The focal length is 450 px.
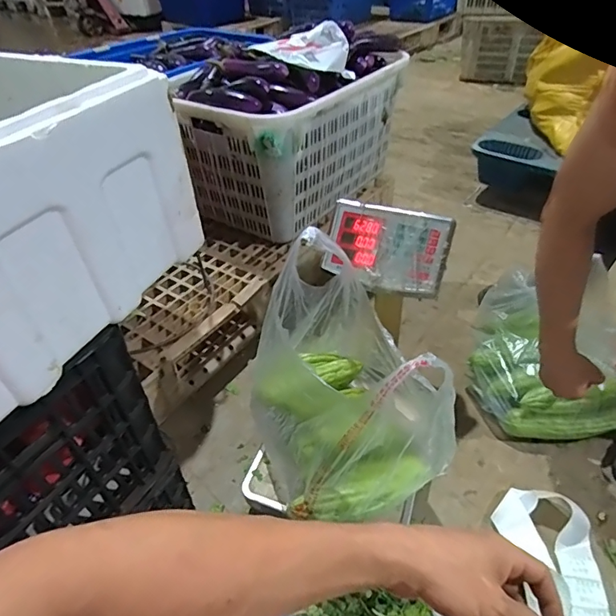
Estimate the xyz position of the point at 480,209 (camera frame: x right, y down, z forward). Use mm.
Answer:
(646, -368, 1685)

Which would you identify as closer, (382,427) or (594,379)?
(382,427)

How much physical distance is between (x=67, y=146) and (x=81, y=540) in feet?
0.96

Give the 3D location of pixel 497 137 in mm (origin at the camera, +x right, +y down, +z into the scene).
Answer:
(692, -626, 1649)

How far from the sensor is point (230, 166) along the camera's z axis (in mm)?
1153

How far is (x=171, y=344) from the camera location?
0.98 metres

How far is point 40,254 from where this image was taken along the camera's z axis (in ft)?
1.20

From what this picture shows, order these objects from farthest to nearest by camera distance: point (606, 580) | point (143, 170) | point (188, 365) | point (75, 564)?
1. point (188, 365)
2. point (606, 580)
3. point (143, 170)
4. point (75, 564)

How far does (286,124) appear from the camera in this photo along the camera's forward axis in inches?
40.34

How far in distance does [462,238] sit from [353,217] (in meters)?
0.79

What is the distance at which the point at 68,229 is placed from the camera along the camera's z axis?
0.39m

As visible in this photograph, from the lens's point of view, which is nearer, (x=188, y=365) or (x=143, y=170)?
(x=143, y=170)

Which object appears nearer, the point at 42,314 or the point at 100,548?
the point at 100,548

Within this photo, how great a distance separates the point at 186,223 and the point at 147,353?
51.6 cm

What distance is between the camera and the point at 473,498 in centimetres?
85.6

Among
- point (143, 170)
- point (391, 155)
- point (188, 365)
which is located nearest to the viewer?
point (143, 170)

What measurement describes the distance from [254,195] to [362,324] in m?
0.56

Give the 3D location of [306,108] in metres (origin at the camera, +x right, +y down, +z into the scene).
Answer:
(-0.003, -0.458, 1.031)

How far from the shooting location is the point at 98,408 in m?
0.50

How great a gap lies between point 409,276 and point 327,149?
511 millimetres

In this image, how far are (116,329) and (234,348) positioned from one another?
665mm

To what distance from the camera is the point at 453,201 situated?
173.7 centimetres

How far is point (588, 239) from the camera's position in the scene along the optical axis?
0.67m
